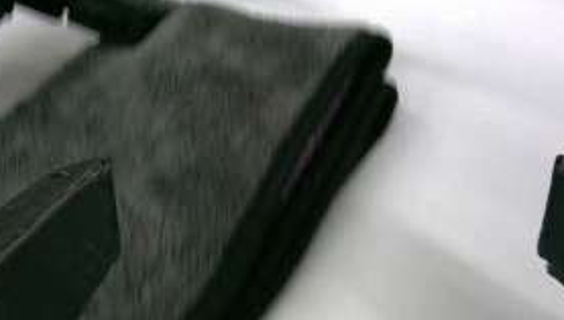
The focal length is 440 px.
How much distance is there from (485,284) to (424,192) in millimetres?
34

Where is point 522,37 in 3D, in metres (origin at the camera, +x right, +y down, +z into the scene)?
(0.097, -0.050, 0.176)

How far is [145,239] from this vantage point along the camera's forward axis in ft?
0.474

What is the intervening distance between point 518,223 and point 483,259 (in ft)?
0.055

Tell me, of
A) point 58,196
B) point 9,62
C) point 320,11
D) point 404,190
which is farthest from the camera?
point 9,62

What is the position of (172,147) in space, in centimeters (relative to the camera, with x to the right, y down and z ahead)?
(-4.0, -0.5, 16.3)

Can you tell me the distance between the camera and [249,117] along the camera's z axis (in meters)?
0.161

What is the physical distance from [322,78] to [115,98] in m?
0.088

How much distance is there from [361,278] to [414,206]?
3.0 cm

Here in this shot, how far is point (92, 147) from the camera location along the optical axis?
173mm

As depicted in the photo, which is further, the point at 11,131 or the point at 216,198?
the point at 11,131

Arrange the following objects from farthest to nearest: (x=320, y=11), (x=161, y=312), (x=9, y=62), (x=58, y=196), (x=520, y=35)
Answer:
(x=9, y=62), (x=320, y=11), (x=520, y=35), (x=161, y=312), (x=58, y=196)

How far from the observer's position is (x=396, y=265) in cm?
13.9

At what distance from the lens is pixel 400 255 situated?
0.141 m

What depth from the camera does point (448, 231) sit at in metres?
0.141

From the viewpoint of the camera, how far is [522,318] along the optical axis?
0.123 metres

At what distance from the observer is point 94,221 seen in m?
0.082

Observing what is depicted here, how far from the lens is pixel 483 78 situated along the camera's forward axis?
0.169 m

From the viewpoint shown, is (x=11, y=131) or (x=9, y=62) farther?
(x=9, y=62)

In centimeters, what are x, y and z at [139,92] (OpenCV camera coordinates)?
(-5.8, -2.8, 18.1)

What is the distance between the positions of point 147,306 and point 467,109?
0.425 ft

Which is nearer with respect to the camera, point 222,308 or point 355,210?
point 222,308
